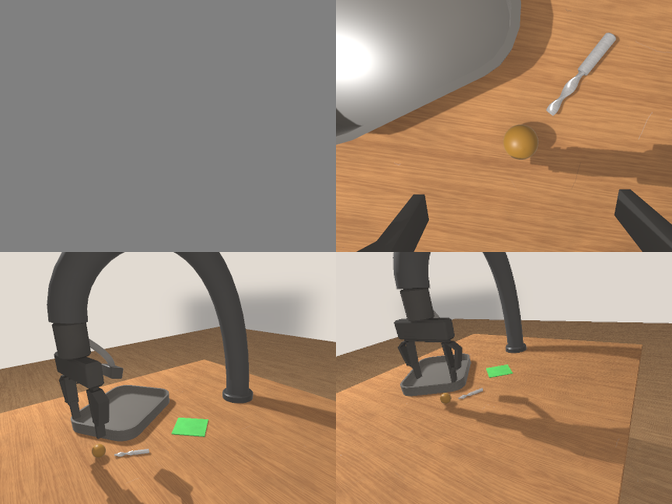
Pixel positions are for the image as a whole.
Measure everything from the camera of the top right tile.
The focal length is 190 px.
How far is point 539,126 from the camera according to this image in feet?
0.56

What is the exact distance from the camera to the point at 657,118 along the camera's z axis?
0.17 m

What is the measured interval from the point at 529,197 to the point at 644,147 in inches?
4.74

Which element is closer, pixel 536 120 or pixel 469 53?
pixel 469 53

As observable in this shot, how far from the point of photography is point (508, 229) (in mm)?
207

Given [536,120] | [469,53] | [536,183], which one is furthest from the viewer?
[536,183]

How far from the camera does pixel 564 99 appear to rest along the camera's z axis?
0.16 m

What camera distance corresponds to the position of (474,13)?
0.14 meters

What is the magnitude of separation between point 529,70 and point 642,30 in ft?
0.30

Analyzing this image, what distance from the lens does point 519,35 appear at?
148 millimetres

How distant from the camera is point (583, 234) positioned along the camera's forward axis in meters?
0.21

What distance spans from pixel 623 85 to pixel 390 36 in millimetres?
195

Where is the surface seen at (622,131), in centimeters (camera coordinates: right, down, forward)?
(10.8, 0.5, 17.3)

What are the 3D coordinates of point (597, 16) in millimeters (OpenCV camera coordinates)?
(72, -84, 144)

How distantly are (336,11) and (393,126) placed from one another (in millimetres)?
96

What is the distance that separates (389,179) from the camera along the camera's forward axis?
0.19m

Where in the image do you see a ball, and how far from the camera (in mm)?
[520, 142], 145 mm
